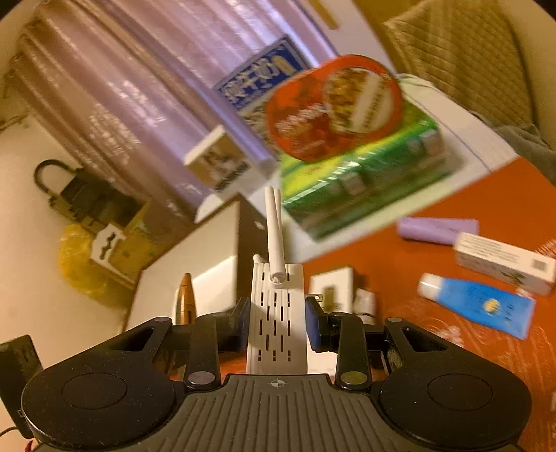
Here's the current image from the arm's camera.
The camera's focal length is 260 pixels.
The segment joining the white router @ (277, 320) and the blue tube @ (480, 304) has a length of 0.231 m.
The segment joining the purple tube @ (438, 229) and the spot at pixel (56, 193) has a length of 2.188 m.
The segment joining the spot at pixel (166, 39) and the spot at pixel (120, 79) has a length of 0.403 m.
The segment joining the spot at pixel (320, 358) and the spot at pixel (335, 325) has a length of 0.204 m.
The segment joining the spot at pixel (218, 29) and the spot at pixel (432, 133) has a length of 1.375 m.
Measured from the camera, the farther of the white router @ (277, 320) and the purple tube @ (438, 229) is the purple tube.
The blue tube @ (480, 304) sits 0.208 m from the camera.
